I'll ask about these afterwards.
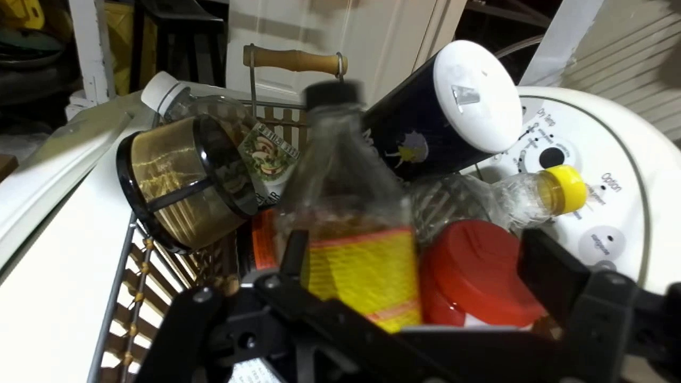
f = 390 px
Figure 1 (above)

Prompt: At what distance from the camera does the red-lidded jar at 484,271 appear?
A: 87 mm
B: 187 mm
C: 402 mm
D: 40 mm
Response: B

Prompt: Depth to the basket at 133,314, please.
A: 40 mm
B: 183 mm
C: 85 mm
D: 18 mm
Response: B

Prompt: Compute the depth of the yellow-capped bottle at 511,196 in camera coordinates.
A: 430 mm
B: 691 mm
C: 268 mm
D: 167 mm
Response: C

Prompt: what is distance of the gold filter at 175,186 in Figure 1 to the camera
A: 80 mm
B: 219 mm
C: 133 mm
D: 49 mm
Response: B

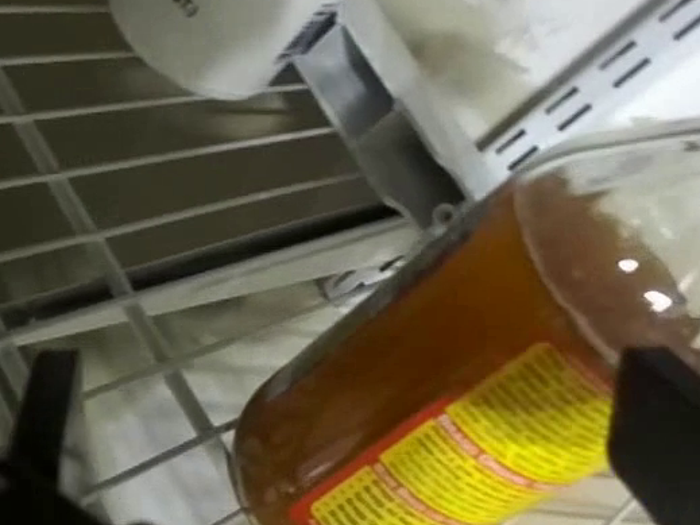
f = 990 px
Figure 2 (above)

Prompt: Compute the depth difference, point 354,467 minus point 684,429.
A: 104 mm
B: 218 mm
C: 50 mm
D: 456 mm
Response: A

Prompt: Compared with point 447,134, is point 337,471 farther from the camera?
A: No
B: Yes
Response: A

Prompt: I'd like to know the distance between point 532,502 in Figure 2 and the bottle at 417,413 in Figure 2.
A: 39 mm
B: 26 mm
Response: A

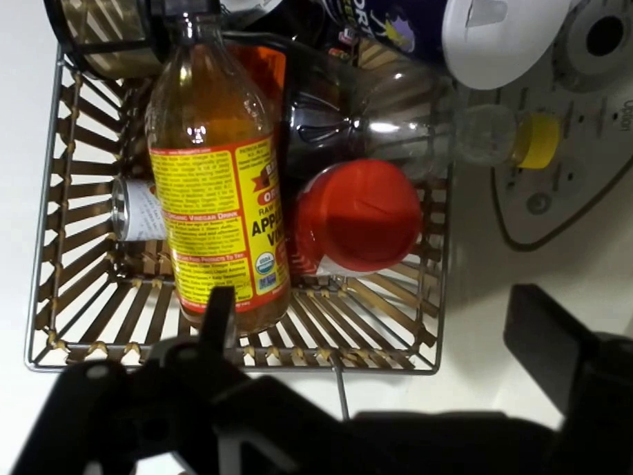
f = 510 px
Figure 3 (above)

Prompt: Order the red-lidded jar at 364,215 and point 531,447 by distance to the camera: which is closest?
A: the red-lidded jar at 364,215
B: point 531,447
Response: B

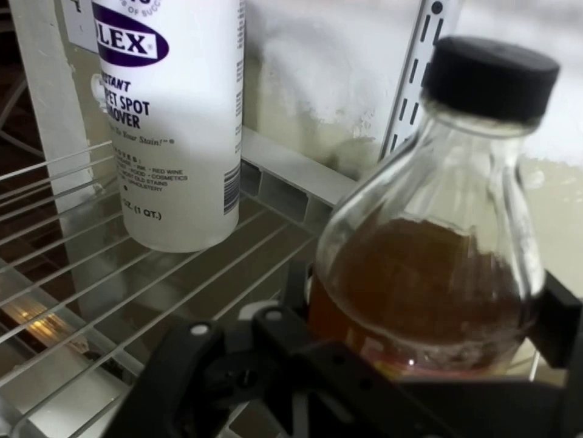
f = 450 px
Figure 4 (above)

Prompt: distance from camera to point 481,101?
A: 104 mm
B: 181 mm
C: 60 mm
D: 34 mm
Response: A

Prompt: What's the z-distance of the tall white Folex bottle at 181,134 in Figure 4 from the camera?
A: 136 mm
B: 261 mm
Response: B

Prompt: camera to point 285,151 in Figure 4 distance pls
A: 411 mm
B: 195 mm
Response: A

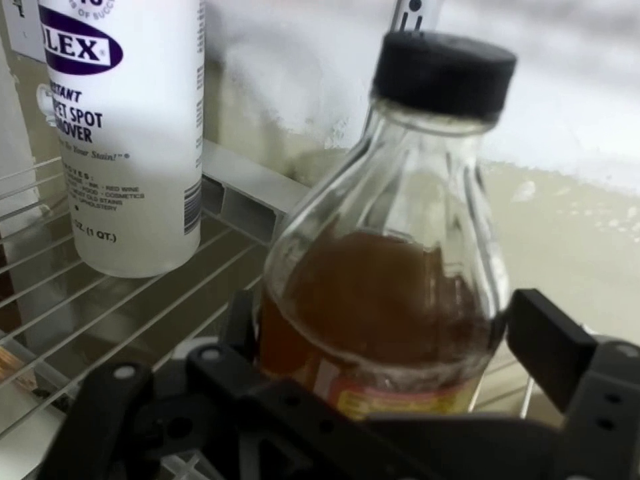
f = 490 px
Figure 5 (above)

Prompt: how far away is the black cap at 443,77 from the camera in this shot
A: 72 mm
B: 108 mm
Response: B

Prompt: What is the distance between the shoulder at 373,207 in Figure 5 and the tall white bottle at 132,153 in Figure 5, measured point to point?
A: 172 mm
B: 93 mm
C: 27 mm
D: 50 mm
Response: A

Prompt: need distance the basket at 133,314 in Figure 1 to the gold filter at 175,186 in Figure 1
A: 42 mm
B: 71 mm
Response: B

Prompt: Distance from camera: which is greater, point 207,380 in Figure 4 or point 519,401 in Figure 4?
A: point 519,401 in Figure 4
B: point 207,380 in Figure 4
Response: B

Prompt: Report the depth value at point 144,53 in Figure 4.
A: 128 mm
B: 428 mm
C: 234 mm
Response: C

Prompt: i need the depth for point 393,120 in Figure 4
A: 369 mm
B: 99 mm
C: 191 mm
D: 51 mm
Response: A

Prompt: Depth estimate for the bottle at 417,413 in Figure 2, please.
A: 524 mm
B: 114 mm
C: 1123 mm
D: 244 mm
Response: D

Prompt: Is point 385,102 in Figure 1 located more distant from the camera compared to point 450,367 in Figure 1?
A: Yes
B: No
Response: A

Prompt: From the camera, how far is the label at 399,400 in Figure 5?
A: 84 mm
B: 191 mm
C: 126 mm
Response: C

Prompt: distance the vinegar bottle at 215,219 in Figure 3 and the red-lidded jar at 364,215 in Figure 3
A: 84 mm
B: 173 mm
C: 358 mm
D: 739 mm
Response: A

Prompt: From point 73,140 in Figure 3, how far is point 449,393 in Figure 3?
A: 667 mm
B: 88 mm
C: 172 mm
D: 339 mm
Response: D

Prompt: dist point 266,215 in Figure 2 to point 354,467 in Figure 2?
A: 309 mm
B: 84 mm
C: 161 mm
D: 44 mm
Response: C

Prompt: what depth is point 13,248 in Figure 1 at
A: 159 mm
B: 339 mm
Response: B

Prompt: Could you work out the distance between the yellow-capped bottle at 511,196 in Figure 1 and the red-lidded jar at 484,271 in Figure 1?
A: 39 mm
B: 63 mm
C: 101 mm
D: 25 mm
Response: C

